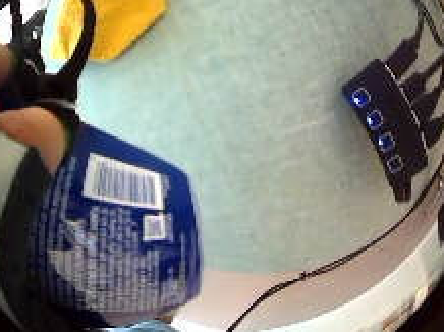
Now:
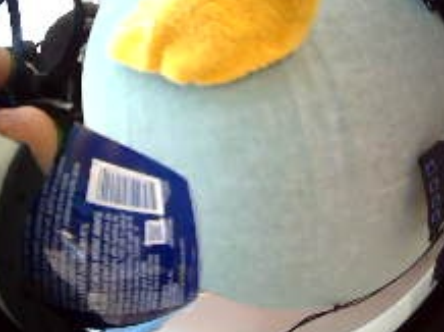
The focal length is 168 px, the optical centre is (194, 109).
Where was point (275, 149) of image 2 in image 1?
[160, 100]
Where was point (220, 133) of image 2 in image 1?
[122, 97]
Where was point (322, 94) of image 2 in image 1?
[191, 41]
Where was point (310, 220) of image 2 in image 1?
[214, 168]
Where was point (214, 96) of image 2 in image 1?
[115, 68]
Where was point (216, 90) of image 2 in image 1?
[116, 63]
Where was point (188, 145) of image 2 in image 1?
[106, 113]
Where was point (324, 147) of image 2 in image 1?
[202, 90]
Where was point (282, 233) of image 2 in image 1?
[192, 183]
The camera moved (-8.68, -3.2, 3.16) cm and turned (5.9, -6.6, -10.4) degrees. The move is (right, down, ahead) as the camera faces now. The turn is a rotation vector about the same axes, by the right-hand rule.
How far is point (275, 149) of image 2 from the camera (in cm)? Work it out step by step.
In image 1: (160, 100)
Lens distortion: too large to triangulate
Depth by eye ≈ 13.6 cm
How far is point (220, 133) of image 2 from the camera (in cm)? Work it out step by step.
In image 1: (122, 97)
Lens distortion: too large to triangulate
Depth by eye ≈ 16.4 cm
